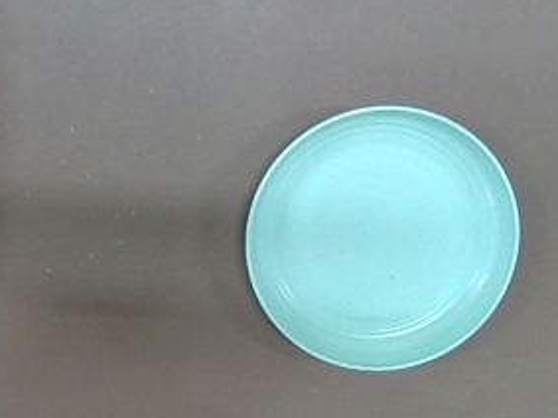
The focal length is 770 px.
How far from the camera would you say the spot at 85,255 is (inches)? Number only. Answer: 22
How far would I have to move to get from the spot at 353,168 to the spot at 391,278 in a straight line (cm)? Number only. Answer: 9
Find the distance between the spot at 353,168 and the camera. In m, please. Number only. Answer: 0.58
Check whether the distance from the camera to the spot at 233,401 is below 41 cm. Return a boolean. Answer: false
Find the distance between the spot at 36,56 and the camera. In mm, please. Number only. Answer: 536
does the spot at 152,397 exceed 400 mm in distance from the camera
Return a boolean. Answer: true
